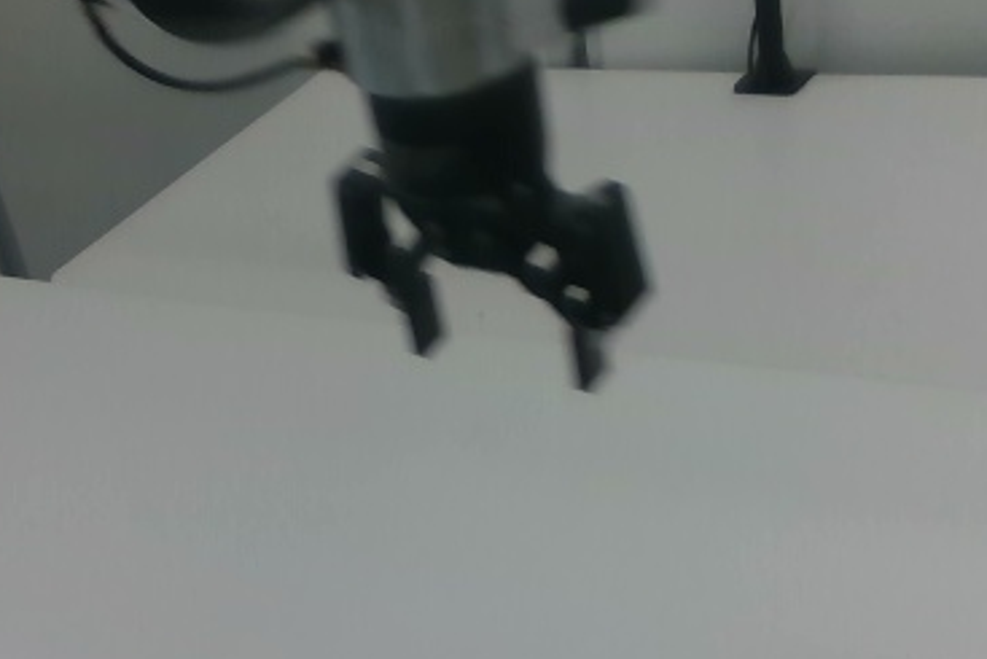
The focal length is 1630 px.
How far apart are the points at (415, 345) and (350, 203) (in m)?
0.083
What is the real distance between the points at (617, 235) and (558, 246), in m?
0.041
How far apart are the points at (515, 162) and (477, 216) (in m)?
0.042
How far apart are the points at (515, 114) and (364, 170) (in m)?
0.103
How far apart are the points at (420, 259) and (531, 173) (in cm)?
7.9
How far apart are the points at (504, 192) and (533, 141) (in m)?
0.026
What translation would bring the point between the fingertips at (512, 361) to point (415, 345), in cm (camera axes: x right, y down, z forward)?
-4.7, -0.8, 1.3
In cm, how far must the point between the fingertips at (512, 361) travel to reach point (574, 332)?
5.9
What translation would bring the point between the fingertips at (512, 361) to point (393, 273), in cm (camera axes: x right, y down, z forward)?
-5.6, -4.1, -1.6
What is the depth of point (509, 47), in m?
0.643
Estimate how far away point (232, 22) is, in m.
0.567
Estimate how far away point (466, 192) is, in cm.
67.9
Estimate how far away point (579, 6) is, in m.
0.646
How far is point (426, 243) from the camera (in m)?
0.732
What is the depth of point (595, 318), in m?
0.723
